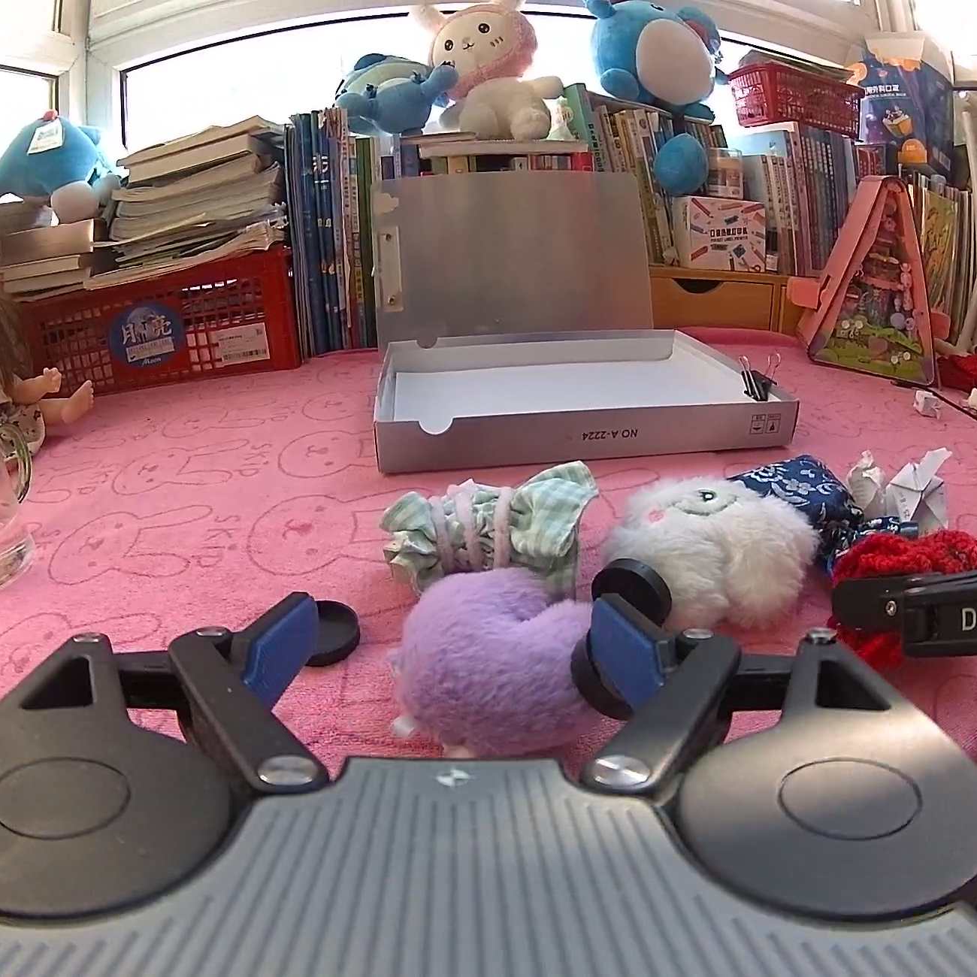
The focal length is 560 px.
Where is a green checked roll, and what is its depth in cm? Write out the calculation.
Position in the image: (487, 527)
Opposite edges: (387, 561), (578, 529)
Size in the image = sqrt((578 - 387)**2 + (561 - 529)**2) = 194 px
Physical size ~ 7.7 cm
Depth = focal length * physical size / size in the image = 560 * 7.7 / 194 = 22.2 cm
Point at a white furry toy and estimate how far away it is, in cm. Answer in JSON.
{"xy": [712, 542], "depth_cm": 21.0}
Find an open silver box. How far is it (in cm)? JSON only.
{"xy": [585, 437], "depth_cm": 34.7}
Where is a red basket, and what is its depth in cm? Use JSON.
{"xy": [156, 331], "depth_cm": 58.7}
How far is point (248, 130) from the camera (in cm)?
49.2
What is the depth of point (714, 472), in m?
0.335
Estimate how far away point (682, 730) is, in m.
0.068
